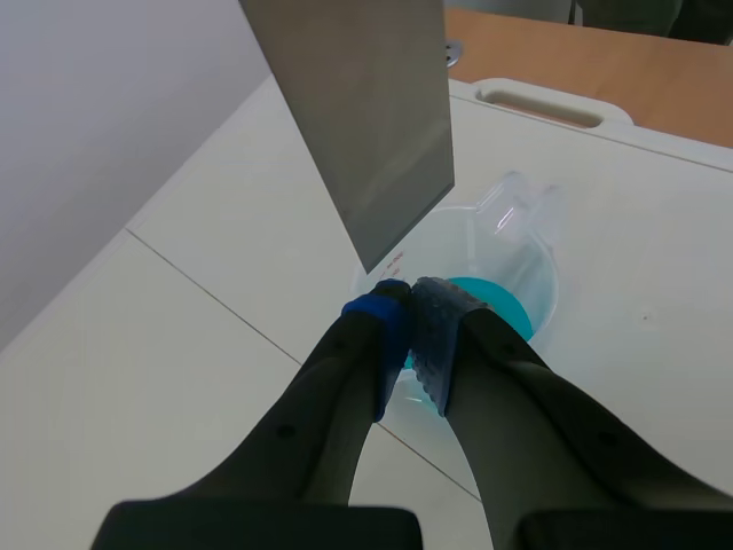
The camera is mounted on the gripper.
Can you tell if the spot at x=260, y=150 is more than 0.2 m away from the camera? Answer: Yes
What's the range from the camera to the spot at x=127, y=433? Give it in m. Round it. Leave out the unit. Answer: 0.32
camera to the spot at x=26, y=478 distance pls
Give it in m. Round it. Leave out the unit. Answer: 0.33
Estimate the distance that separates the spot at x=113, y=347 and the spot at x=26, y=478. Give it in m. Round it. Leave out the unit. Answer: 0.11
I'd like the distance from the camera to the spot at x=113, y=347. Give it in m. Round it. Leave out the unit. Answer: 0.37
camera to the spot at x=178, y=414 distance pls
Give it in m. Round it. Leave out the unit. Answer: 0.32
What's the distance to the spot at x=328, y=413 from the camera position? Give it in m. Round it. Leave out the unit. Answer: 0.07
